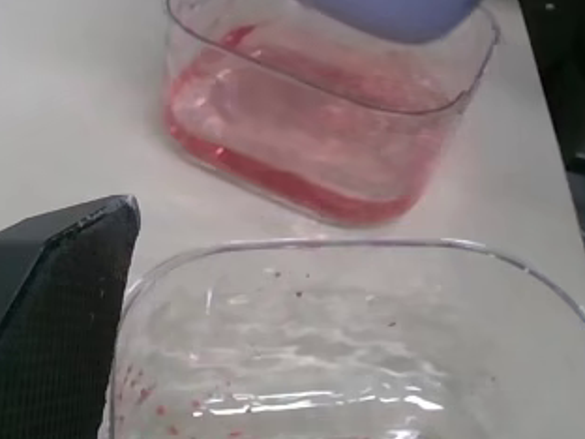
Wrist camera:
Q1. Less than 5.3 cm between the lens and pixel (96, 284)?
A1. No.

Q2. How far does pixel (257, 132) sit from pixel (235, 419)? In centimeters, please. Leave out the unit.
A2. 13.7

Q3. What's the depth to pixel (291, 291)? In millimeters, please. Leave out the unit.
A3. 321

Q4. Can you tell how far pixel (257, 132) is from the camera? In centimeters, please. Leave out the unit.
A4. 34.9

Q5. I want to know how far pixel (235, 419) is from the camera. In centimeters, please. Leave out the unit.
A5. 27.2

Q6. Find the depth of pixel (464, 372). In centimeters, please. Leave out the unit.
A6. 31.0

